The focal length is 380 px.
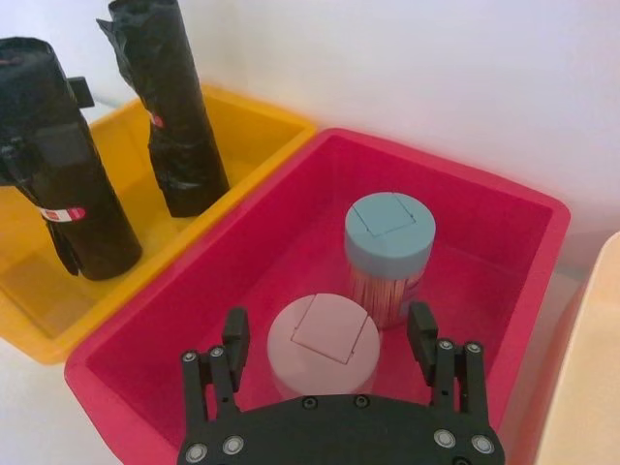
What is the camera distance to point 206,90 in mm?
367

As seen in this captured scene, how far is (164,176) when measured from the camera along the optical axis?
303 millimetres

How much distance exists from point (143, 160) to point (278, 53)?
167 mm

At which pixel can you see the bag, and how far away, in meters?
(57,165), 0.217 meters

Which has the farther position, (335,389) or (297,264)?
(297,264)

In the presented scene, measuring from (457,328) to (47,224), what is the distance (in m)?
0.281

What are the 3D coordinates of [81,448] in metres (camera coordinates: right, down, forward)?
(-0.135, 0.126, 0.221)

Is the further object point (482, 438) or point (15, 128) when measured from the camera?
point (15, 128)

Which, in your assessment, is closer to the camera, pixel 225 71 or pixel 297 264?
pixel 297 264

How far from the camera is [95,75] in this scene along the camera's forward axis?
47.5 centimetres

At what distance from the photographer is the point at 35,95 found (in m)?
0.190

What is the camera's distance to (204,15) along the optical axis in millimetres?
325

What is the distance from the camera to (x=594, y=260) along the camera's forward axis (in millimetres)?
266

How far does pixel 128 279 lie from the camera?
20.9cm

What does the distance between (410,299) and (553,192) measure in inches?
4.89

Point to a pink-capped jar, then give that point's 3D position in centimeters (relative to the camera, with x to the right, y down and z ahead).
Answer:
[322,342], at (0.4, 4.8, 16.6)

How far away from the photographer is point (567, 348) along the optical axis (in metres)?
0.161

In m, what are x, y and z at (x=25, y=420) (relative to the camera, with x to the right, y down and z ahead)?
(-0.177, 0.117, 0.233)

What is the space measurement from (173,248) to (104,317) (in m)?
0.052
